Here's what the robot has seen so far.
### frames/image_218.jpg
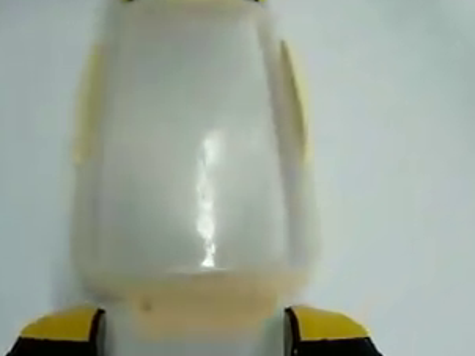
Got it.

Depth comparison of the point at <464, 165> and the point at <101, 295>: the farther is the point at <464, 165>.
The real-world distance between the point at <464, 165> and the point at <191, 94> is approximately 18.7 cm.
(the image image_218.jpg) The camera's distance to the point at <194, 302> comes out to 13.9 cm.
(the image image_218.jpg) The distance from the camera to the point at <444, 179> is 18.3 cm.
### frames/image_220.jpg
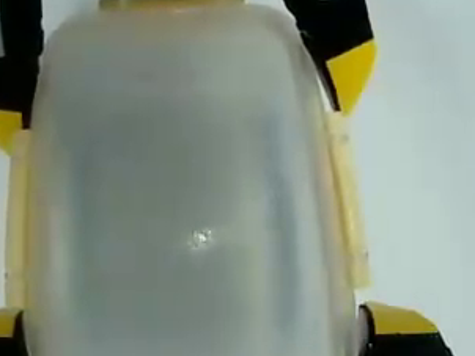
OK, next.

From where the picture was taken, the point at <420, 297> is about 18.0 cm away.
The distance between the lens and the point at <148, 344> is 11.4 cm.
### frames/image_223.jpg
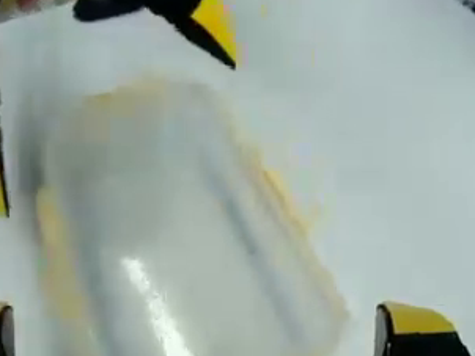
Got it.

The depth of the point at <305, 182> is 26.1 cm.
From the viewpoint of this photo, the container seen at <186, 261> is 21.1 cm away.
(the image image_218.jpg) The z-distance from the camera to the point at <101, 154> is 15.6 cm.
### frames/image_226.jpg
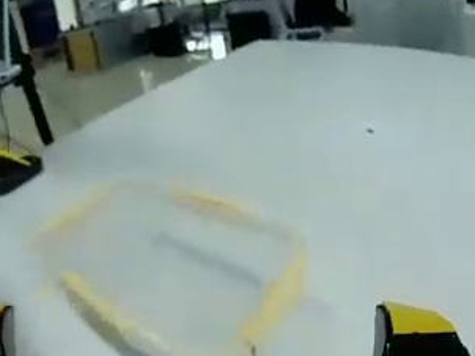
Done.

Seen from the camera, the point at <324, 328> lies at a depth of 22.0 cm.
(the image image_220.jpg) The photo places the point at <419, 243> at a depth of 18.8 cm.
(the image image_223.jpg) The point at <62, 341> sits 16.5 cm from the camera.
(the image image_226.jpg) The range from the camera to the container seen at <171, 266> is 28.7 cm.
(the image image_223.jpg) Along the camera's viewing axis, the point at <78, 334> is 17.0 cm out.
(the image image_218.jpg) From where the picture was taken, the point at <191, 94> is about 17.6 cm away.
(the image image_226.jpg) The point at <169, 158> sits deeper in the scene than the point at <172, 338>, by 23.3 cm.
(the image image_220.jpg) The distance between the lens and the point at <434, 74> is 22.9 cm.
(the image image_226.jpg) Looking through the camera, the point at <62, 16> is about 466.1 cm away.
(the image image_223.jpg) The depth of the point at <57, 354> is 16.0 cm.
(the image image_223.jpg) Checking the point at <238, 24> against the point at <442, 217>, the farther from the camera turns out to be the point at <238, 24>.
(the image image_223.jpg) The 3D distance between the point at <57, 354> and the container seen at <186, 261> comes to 10.4 cm.
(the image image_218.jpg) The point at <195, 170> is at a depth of 16.0 cm.
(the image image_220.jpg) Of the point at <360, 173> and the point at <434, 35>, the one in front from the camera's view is the point at <360, 173>.
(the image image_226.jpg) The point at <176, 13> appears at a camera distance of 485.0 cm.
